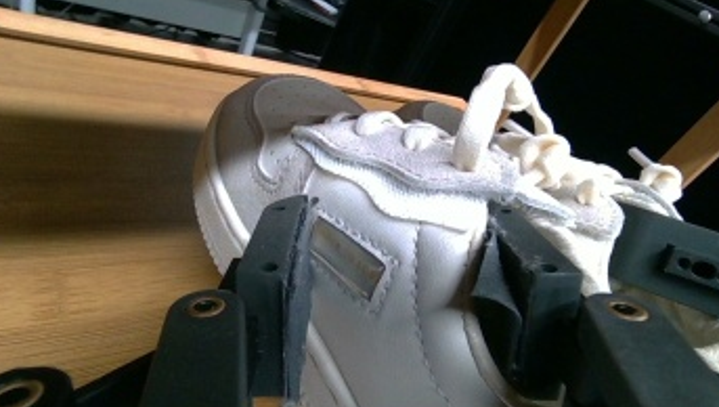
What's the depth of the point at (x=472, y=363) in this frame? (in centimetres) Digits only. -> 8.0
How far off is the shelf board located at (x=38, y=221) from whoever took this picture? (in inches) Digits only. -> 5.7
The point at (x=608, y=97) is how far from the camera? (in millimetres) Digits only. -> 1073
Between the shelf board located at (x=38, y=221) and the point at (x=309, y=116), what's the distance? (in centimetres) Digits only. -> 9.5
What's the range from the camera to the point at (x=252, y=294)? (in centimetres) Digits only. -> 7.2
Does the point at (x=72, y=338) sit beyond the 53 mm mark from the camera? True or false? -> true
